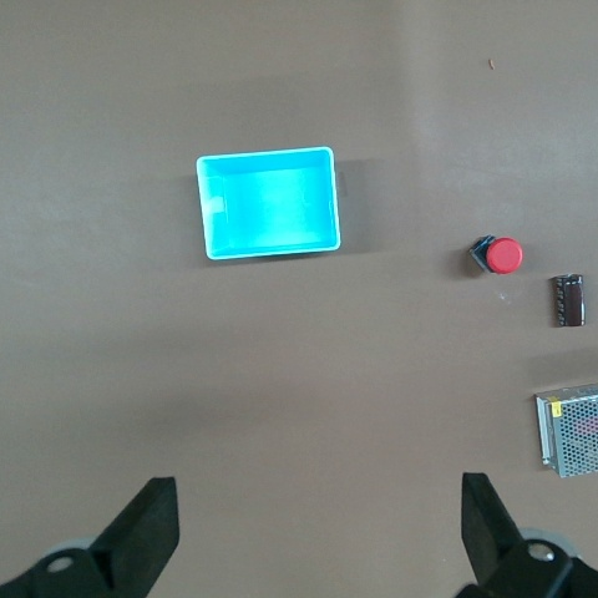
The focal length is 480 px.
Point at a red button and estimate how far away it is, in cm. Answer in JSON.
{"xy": [505, 252], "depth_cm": 51.2}
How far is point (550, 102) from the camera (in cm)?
56.7
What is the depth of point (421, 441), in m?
0.620
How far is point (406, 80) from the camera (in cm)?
56.2
